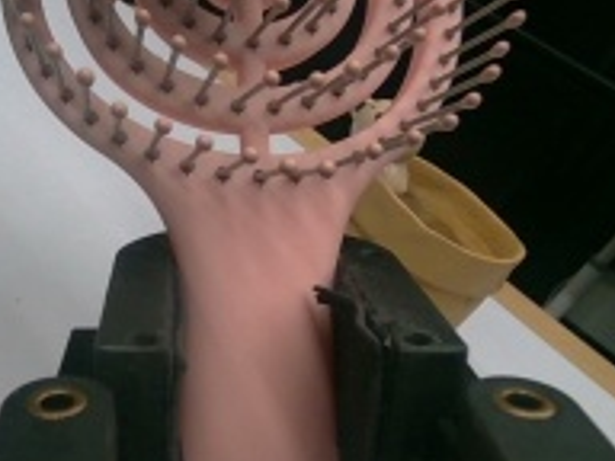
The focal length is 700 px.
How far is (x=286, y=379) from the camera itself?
0.089 m

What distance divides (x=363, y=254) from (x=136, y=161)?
35mm

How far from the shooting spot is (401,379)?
7.6cm

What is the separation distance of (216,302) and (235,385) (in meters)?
0.011

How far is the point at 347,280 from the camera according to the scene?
93 mm

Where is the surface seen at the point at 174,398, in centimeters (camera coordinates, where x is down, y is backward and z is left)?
(1.9, -7.6, 1.5)

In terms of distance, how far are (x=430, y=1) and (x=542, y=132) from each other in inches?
66.12

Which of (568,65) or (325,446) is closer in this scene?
(325,446)

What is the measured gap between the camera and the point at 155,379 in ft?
0.237

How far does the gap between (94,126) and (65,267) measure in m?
0.186

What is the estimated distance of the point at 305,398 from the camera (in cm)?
8.9

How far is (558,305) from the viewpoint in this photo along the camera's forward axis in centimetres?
166.1

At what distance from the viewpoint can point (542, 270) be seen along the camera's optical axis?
1.693m

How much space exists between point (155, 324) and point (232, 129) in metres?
0.031

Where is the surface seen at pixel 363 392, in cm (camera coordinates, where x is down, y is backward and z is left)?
(1.9, -8.2, -0.6)

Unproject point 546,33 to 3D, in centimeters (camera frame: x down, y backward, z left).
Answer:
(-41.4, -157.4, -49.1)

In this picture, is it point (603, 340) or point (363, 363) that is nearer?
point (363, 363)

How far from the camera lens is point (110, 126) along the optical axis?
0.088m

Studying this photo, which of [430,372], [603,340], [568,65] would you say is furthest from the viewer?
[603,340]

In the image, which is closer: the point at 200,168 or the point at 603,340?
the point at 200,168

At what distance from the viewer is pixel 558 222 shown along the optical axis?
1.668 metres

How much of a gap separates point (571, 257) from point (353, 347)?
5.481ft

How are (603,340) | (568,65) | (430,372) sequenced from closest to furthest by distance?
(430,372), (568,65), (603,340)
